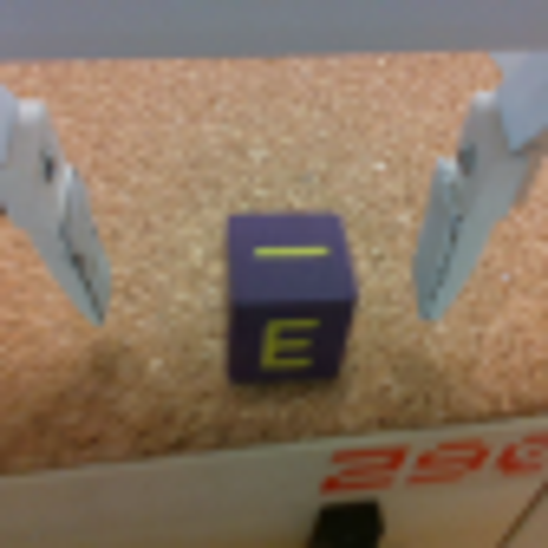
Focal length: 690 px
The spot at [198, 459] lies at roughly 0.189 meters from the camera.
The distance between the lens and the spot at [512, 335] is 0.224 meters.
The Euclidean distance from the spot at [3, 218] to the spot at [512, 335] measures 0.177 meters.
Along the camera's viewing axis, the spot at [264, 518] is 0.225 meters out.
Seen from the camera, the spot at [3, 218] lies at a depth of 0.241 meters.
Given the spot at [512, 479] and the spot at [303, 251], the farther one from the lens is the spot at [512, 479].
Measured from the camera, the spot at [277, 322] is 0.184 meters away.
